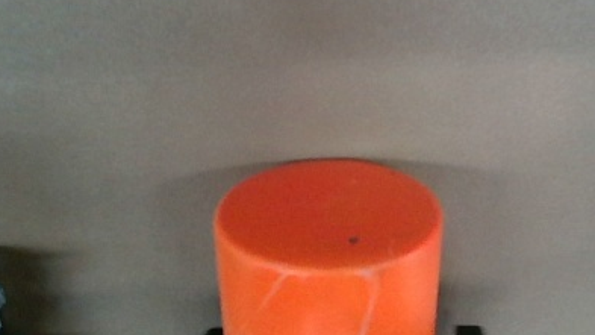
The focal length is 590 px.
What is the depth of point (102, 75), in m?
0.127
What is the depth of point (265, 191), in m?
0.123
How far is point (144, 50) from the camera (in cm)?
12.6
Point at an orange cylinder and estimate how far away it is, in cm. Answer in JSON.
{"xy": [329, 316], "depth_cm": 10.3}
